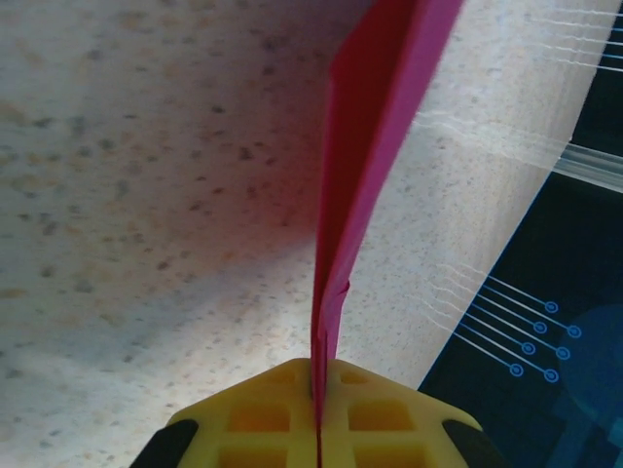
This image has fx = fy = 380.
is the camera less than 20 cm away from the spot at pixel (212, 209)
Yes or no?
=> Yes
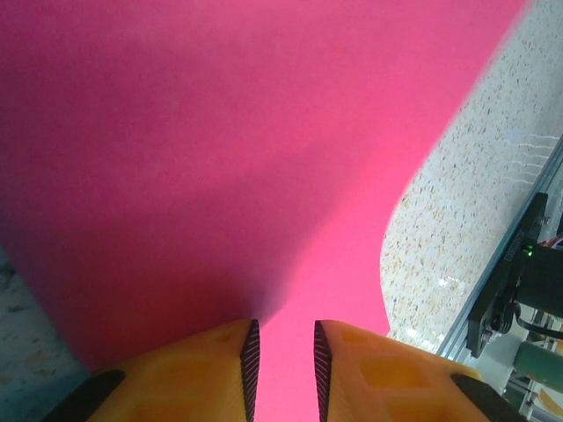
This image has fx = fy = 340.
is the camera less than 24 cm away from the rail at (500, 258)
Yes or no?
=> No
